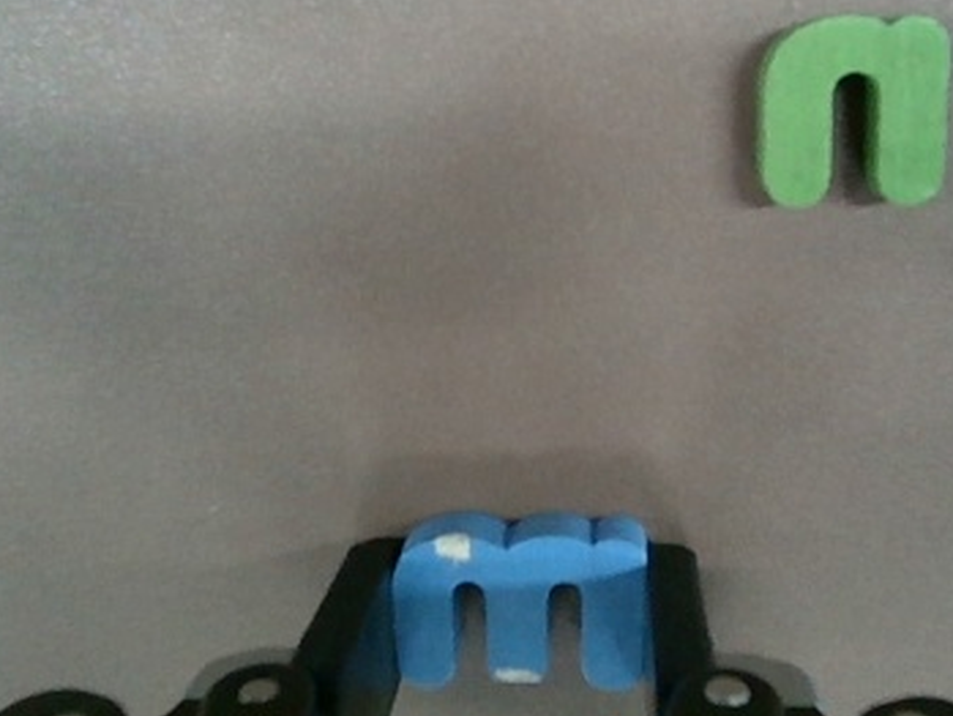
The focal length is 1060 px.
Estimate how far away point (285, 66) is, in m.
0.14
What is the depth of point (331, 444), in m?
0.15
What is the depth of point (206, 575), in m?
0.16
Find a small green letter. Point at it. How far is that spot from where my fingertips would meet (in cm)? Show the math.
Where the fingertips would meet: at (518, 647), depth ≈ 16.4 cm
Small green letter: at (899, 56), depth ≈ 13.1 cm
Ahead = object depth − fingertip depth = 13.1 − 16.4 = -3.3 cm
Right of the fingertips ≈ 4.9 cm
Down from the fingertips ≈ -8.6 cm
Straight-line distance = √(ahead² + right² + down²) = √((-3.3)² + 4.9² + (-8.6)²) = 10.4 cm
